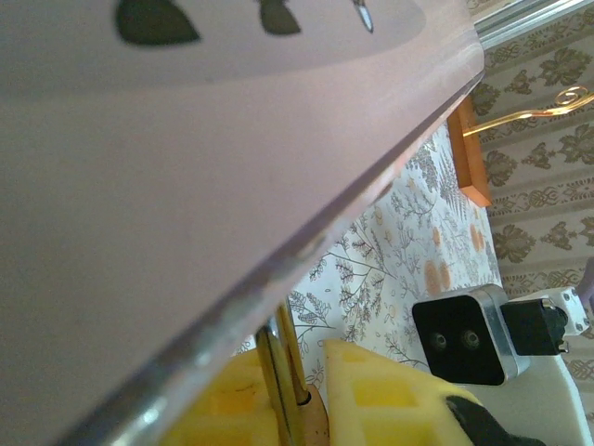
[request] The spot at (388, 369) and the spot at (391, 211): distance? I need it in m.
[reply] Close to 0.218 metres.
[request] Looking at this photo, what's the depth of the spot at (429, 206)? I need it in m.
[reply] 0.363 metres or so.
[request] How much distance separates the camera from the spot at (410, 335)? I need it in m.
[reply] Depth: 0.263 metres.
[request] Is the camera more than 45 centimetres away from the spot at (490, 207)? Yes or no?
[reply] yes
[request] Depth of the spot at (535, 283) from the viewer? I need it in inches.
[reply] The spot at (535, 283) sits about 24.1 inches away.
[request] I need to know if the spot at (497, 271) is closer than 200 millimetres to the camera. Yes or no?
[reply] no
